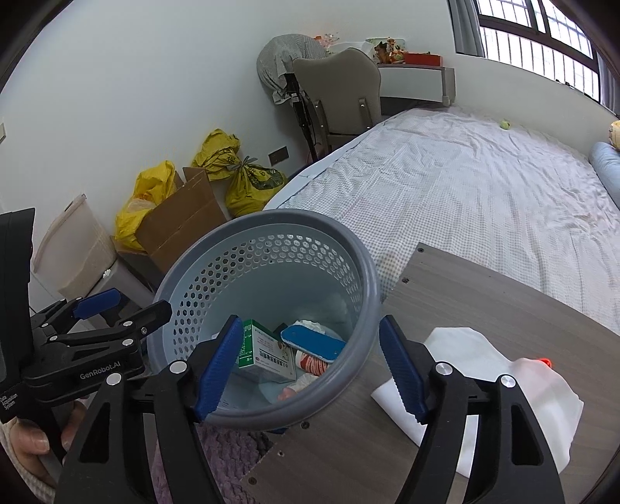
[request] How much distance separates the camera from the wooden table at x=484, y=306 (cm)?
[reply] 18.9 cm
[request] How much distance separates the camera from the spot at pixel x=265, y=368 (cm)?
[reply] 33.4 cm
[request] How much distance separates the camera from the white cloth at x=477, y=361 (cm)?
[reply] 15.6 cm
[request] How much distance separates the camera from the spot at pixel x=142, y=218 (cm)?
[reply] 69.7 cm
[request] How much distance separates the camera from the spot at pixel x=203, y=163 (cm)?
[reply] 104.1 cm
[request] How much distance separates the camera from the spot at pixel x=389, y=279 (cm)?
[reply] 35.7 cm
